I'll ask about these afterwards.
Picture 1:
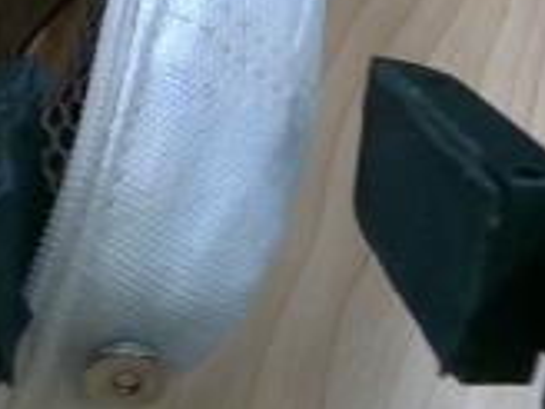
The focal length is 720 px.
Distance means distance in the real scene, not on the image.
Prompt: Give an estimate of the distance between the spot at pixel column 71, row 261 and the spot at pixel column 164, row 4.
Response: 37 mm.

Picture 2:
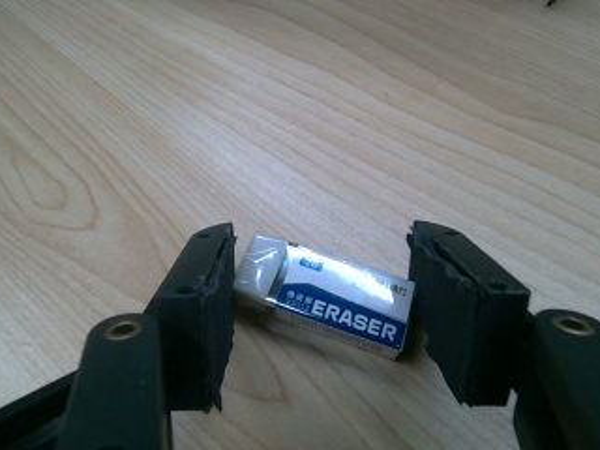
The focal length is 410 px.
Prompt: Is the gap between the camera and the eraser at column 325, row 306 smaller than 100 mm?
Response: Yes.

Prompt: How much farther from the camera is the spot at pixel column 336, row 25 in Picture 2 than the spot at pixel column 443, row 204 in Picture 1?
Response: 86 mm.

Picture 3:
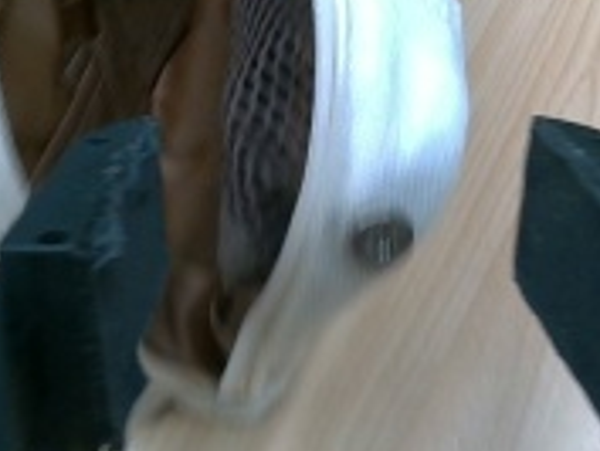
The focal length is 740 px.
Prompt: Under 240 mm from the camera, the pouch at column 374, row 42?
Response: Yes.

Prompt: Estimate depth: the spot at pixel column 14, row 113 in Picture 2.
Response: 147 mm.

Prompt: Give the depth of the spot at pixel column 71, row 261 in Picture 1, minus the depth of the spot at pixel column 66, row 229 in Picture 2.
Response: -37 mm.

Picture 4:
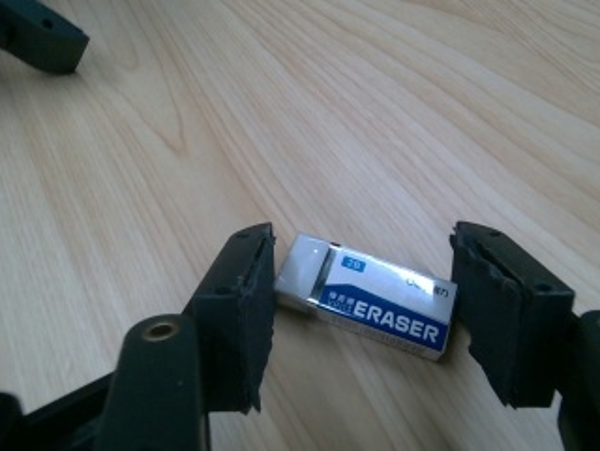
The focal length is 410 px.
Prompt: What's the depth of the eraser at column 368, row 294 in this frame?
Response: 82 mm.

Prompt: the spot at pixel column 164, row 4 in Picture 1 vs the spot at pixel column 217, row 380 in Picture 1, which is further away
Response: The spot at pixel column 217, row 380 in Picture 1.

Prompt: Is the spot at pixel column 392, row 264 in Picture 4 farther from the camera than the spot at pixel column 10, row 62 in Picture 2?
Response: No.

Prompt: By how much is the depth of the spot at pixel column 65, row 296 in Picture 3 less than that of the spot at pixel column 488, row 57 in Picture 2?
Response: 87 mm.

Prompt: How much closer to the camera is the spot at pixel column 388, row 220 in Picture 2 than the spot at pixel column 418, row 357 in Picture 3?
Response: 62 mm.

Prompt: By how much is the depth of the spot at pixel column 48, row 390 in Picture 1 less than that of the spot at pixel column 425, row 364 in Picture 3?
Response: 97 mm.

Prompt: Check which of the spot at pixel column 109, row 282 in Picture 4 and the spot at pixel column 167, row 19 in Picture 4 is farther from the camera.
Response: The spot at pixel column 167, row 19 in Picture 4.

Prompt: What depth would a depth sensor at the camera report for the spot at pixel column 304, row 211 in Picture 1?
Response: 198 mm.

